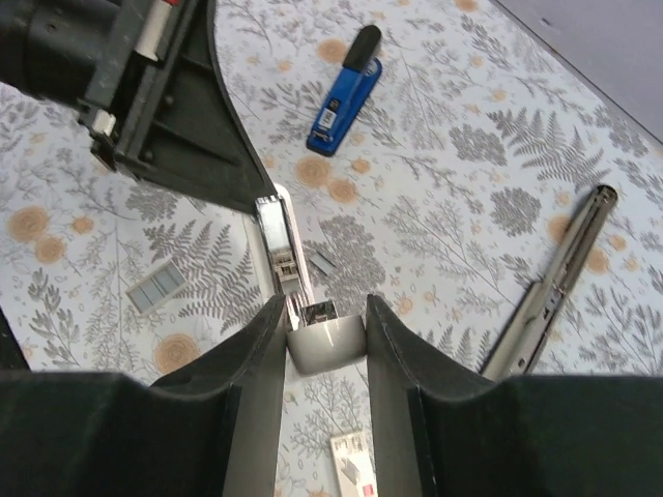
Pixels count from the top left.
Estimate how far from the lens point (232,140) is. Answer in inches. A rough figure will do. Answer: ~9in
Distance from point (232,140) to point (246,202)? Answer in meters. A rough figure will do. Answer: ~0.03m
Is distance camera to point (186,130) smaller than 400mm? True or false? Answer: True
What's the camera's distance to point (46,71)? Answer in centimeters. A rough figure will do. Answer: ~19cm
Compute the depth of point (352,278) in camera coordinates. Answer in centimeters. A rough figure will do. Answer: ~42cm
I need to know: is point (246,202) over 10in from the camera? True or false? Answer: False
